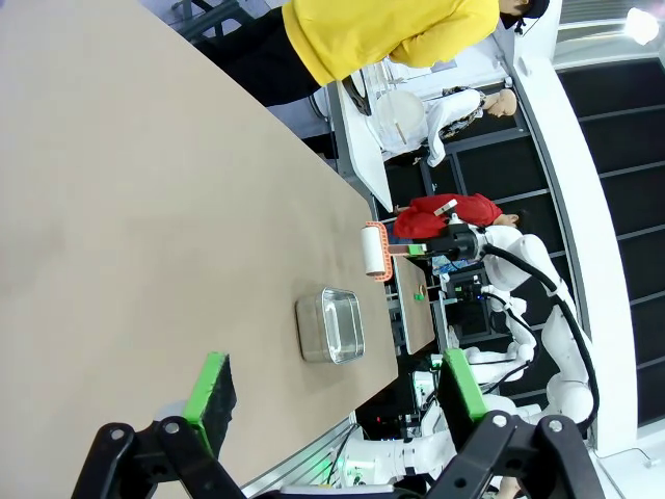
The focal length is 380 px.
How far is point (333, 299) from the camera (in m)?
0.651
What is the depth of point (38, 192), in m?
0.233
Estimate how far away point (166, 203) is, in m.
0.380
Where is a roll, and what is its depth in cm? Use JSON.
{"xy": [372, 250], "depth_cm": 79.8}
